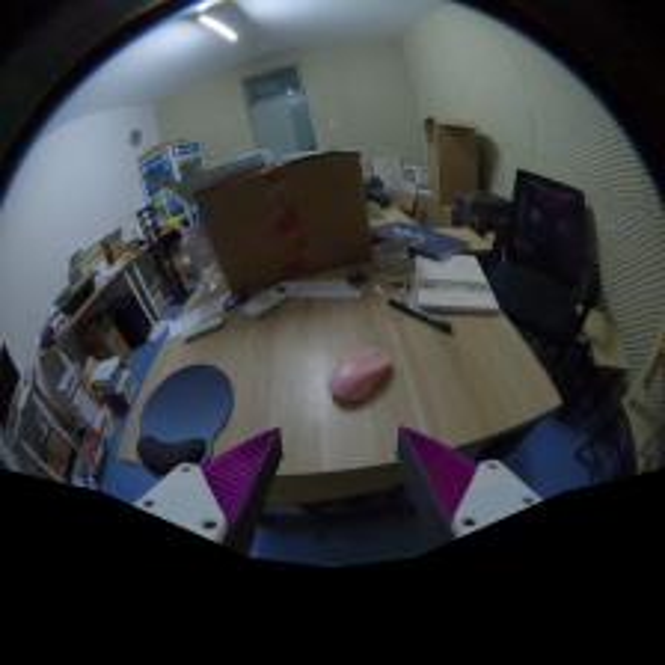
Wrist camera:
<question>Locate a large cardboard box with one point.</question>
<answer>283,215</answer>
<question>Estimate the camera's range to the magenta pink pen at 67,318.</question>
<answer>No magenta pink pen visible</answer>
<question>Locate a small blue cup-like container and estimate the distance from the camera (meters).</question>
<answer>Not visible</answer>
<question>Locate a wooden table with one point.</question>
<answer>283,372</answer>
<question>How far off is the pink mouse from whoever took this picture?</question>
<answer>0.369 meters</answer>
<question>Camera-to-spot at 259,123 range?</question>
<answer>2.695 meters</answer>
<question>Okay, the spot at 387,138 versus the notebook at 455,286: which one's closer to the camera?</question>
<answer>The notebook at 455,286</answer>
